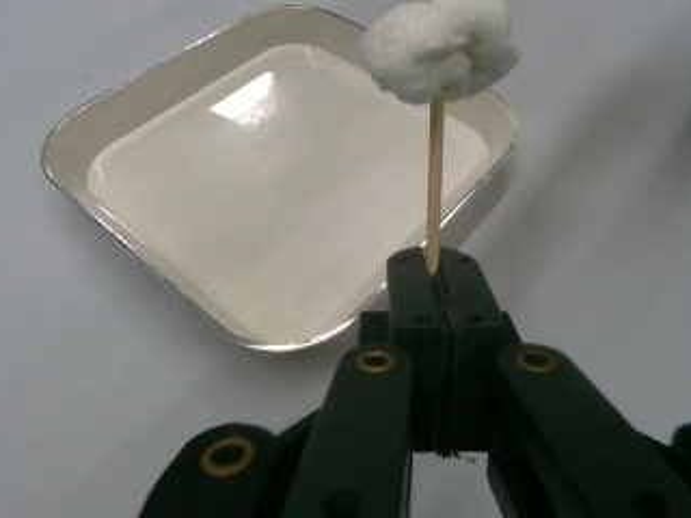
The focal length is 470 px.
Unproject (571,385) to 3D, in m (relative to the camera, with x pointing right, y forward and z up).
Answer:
(0.032, 0.064, -0.018)

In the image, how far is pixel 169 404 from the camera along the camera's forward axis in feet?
0.496

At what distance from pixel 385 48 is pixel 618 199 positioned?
14.7 centimetres

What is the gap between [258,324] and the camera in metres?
0.164

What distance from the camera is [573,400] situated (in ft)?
0.199

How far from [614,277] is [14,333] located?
215 millimetres

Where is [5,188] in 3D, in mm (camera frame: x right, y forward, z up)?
(-140, 204, 29)

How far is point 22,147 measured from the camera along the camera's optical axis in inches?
8.55

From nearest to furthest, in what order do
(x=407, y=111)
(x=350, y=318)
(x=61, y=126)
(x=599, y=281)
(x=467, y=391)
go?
(x=467, y=391)
(x=350, y=318)
(x=599, y=281)
(x=61, y=126)
(x=407, y=111)

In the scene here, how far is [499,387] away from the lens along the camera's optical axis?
7.0 centimetres

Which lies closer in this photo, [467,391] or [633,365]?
[467,391]

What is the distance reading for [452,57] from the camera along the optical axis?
0.303 feet

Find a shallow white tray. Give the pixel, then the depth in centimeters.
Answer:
(74, 139), 19.9 centimeters

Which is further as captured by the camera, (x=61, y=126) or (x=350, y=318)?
(x=61, y=126)

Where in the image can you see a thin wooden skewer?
(435, 171)

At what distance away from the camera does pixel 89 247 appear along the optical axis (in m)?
0.186

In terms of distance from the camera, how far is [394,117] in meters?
0.218

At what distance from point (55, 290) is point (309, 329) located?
9.4 centimetres

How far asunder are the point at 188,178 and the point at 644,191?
19.4cm
